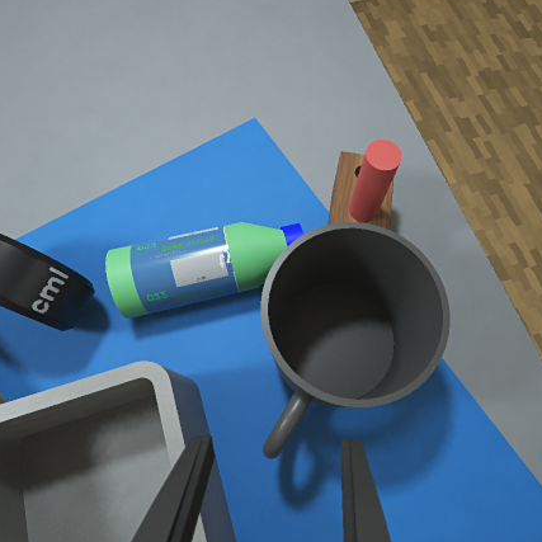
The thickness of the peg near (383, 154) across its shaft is 0.8 in.
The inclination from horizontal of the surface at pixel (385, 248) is 88°.
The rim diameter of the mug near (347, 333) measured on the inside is 3.6 in.
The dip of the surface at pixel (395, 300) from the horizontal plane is 88°.
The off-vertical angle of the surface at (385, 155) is 90°.
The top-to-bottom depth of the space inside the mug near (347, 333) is 3.5 in.
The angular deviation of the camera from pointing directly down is 20°.
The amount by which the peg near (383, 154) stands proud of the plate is 2.4 in.
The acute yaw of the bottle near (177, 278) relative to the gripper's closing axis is 17°.
